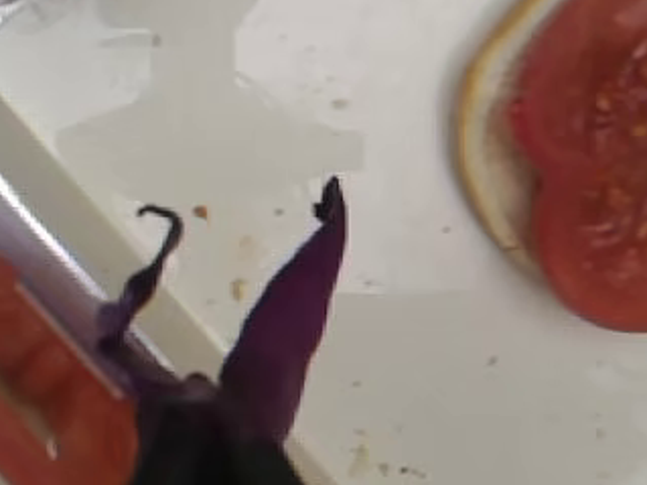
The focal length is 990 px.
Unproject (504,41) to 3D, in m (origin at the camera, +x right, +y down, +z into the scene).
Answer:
(0.043, -0.048, 0.249)

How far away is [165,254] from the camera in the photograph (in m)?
0.261

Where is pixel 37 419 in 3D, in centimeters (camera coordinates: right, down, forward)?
(-6.7, 4.1, 22.5)

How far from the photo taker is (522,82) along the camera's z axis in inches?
9.56

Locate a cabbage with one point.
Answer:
(293, 307)

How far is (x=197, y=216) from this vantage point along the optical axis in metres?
0.263

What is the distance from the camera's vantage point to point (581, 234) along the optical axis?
9.83 inches

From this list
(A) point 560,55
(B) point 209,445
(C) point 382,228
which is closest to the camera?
(B) point 209,445

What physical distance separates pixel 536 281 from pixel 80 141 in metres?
0.129

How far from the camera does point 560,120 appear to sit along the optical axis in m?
0.243

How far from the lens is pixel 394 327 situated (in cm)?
27.8

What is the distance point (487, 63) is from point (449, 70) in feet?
0.048

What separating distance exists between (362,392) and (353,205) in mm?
54

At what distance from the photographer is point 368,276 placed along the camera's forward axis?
27.4 cm

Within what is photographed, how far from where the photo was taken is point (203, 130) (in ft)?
0.848

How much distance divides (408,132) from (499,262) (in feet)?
0.145

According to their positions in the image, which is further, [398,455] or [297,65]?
[398,455]
